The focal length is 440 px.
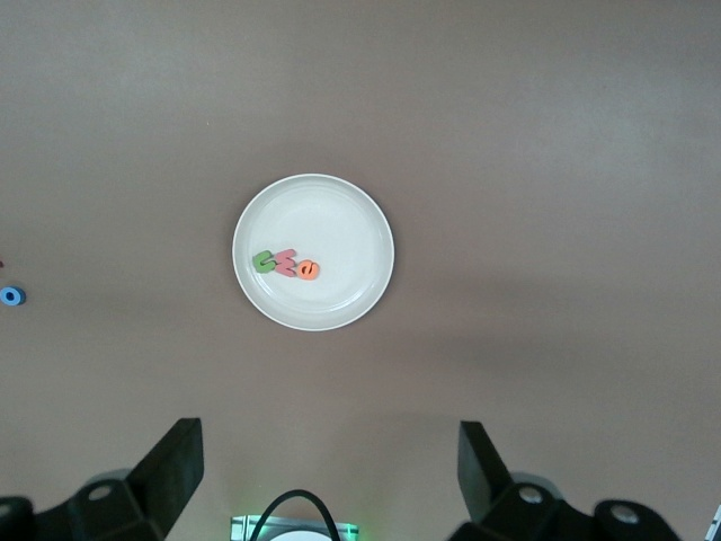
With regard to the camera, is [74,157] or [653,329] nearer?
[74,157]

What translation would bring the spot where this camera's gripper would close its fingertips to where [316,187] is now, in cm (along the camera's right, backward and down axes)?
(-4.7, -36.8, -16.3)

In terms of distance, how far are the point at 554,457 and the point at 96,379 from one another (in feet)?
2.213

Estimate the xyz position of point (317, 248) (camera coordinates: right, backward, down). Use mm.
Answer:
(-59, -557, -30)

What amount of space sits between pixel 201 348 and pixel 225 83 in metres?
0.340

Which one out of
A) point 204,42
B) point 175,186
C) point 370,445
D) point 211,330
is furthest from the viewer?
point 370,445

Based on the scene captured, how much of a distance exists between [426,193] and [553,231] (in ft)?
0.577

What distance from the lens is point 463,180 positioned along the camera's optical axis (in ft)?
1.788

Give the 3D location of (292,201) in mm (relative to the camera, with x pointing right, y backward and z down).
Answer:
(-88, -539, -88)

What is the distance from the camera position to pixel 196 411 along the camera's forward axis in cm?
61.5

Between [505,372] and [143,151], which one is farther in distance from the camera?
[505,372]

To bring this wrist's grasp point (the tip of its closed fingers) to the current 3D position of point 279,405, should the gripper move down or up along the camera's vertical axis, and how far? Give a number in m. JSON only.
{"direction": "down", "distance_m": 0.128}

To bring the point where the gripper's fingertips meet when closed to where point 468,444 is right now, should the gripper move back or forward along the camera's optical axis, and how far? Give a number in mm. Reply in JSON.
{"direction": "back", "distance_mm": 32}

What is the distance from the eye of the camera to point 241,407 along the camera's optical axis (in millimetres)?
616

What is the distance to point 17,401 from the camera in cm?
60.0

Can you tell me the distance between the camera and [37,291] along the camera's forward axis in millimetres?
560

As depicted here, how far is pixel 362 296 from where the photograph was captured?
56.7cm

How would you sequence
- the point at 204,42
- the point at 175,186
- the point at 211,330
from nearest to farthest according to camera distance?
the point at 204,42, the point at 175,186, the point at 211,330

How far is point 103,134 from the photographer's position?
0.514 metres

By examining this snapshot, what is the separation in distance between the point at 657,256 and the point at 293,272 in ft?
1.590

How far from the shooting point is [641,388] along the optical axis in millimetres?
630

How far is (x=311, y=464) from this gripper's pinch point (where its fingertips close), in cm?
53.5

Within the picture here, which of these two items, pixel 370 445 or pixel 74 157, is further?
pixel 370 445

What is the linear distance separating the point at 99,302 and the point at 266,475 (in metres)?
0.340

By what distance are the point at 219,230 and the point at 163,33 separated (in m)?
0.230

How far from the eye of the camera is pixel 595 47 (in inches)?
20.09

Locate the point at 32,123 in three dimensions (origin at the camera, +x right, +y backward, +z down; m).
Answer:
(-0.390, -0.508, -0.175)
